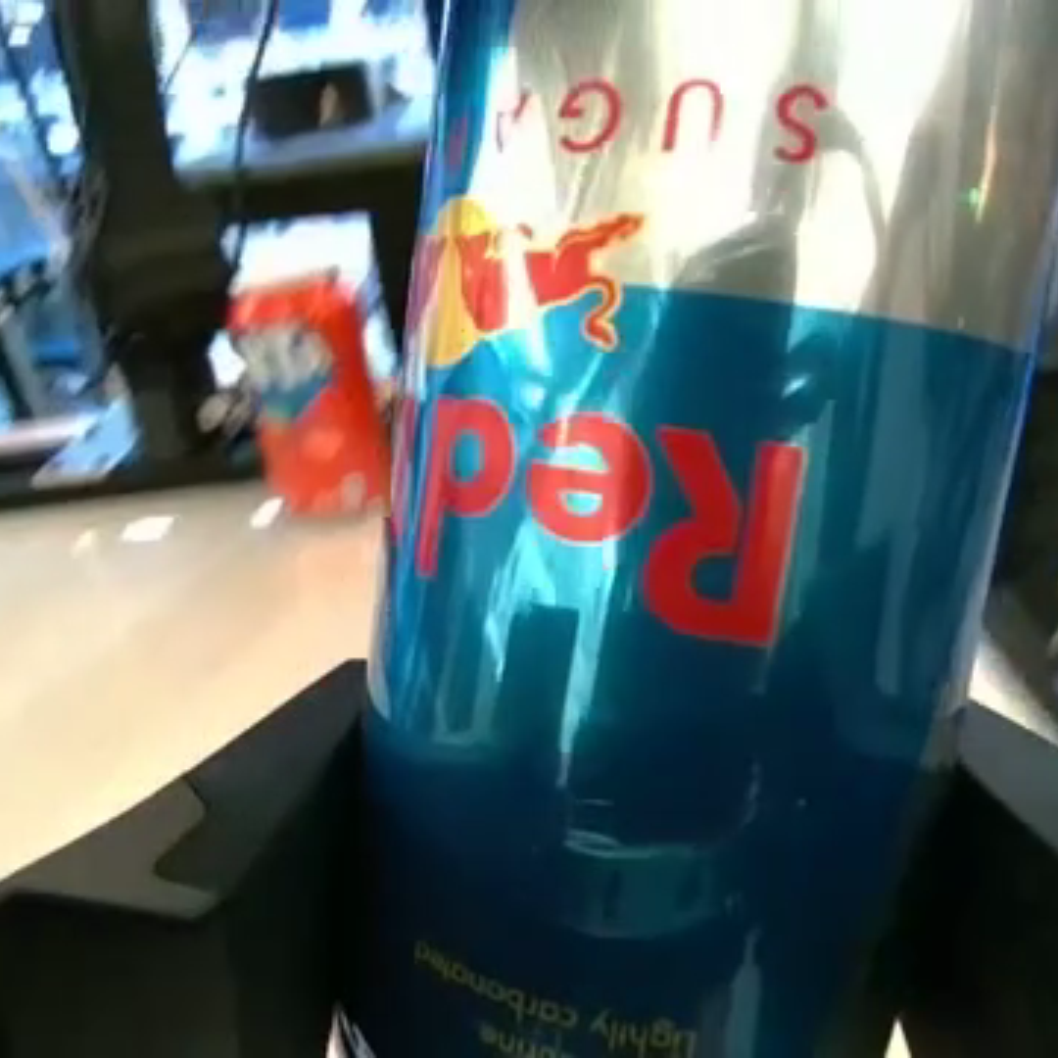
Measure longest side of the red can at column 295, row 321. [centimetres] Answer: About 11.8 centimetres
For my lab report, what is the width of the red can at column 295, row 321 in centimetres? Answer: About 5.6 centimetres
Depth of the red can at column 295, row 321 from the viewer in centimetres? Answer: About 45.2 centimetres
